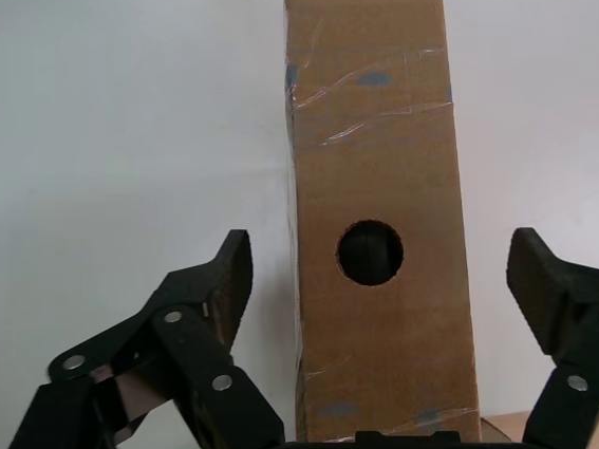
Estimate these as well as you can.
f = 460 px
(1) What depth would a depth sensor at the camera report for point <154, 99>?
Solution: Approximately 375 mm.
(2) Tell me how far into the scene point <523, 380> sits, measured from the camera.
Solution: Approximately 337 mm.
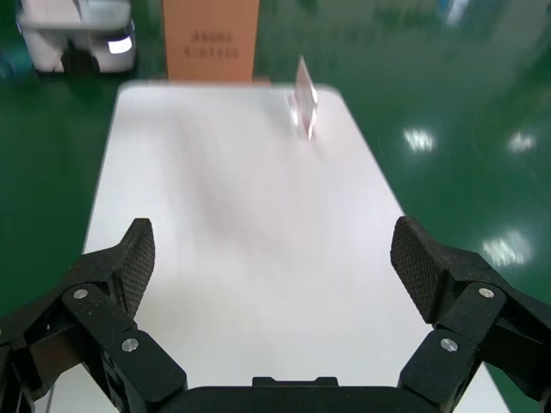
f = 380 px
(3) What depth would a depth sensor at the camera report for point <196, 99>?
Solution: Approximately 907 mm.
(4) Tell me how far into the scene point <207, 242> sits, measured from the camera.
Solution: Approximately 634 mm.
